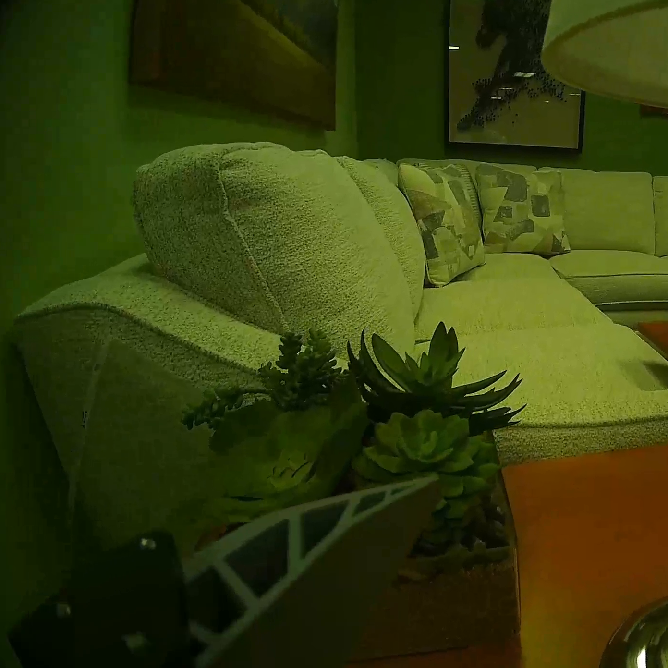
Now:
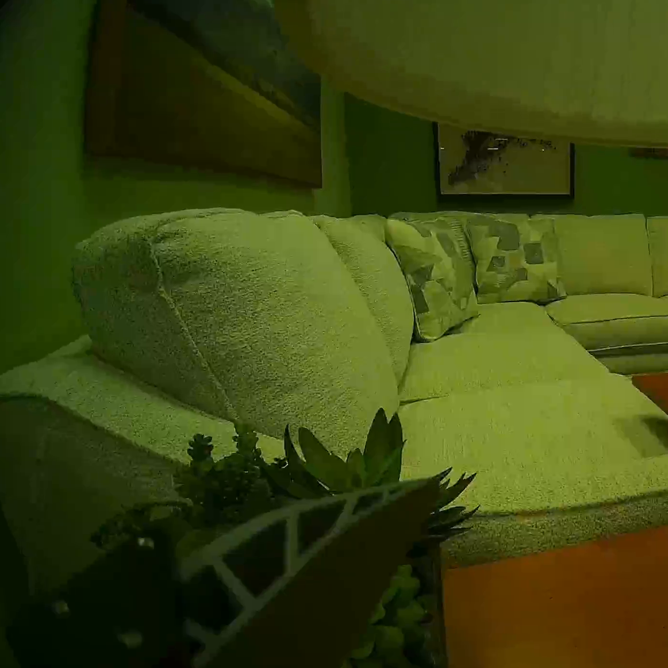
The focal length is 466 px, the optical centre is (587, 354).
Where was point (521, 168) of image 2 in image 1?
[530, 119]
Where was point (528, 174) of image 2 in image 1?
[536, 126]
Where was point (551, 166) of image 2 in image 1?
[560, 119]
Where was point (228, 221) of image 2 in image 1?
[279, 154]
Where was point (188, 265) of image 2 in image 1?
[251, 192]
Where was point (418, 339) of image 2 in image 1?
[428, 283]
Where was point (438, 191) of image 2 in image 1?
[447, 139]
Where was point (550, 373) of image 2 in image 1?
[557, 320]
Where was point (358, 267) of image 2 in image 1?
[378, 208]
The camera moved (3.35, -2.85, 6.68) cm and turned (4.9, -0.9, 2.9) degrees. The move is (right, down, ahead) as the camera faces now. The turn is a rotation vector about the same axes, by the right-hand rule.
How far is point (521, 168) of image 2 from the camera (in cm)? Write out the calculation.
In image 1: (530, 119)
Lens distortion: too large to triangulate
Depth by eye ≈ 261.7 cm
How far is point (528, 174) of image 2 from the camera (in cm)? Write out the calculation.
In image 1: (536, 126)
Lens distortion: too large to triangulate
Depth by eye ≈ 263.3 cm
